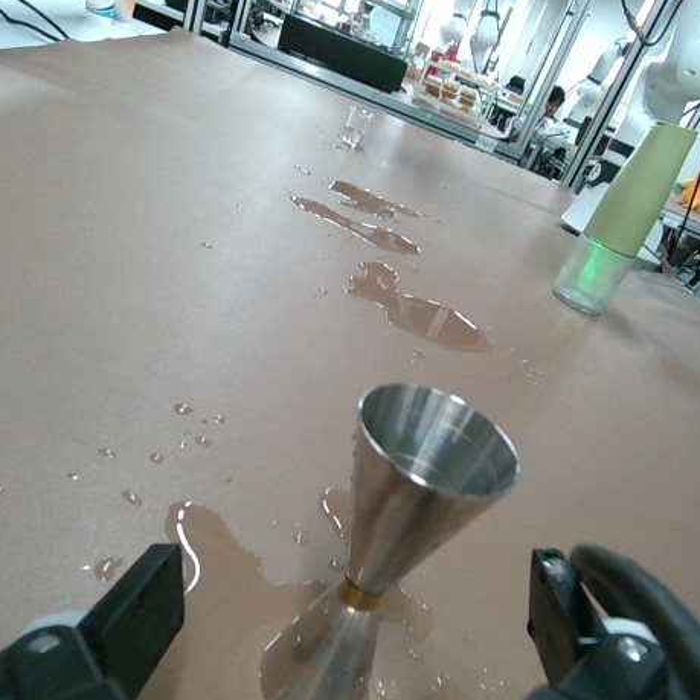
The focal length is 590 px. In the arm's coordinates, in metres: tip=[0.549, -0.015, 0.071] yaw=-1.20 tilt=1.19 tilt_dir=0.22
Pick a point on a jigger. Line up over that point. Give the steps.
Jigger: pixel (397, 522)
Spot straight below the gripper: (356, 577)
Error right in the image ≈ 0.004 m
Error up in the image ≈ 0.001 m
Image right, in the arm's axes = (cos(yaw), sin(yaw)) = (cos(-1.20), sin(-1.20)) = (0.362, -0.932)
Image up, in the arm's axes = (-sin(yaw), cos(yaw)) = (0.932, 0.362)
Move = error right × image right + error up × image up = 0.004 × (0.362, -0.932) + 0.001 × (0.932, 0.362) = (0.002, -0.003) m
New position = tip + move = (0.549, -0.015) + (0.002, -0.003) = (0.551, -0.018) m
Distance to move = √(0.002² + (-0.003)²) = 0.004 m
Lined up already (within 0.02 m)? 0.004 < 0.02, so yes
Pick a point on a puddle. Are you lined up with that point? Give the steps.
Puddle: pixel (229, 554)
Spot straight below the gripper: (356, 577)
Error right in the image ≈ -0.035 m
Error up in the image ≈ 0.064 m
Image right, in the arm's axes = (cos(yaw), sin(yaw)) = (cos(-1.20), sin(-1.20)) = (0.362, -0.932)
Image up, in the arm's axes = (-sin(yaw), cos(yaw)) = (0.932, 0.362)
Move = error right × image right + error up × image up = -0.035 × (0.362, -0.932) + 0.064 × (0.932, 0.362) = (0.047, 0.056) m
New position = tip + move = (0.549, -0.015) + (0.047, 0.056) = (0.596, 0.041) m
Distance to move = √(0.047² + 0.056²) = 0.073 m
Lined up (within 0.02 m)? 0.073 ≥ 0.02, so no
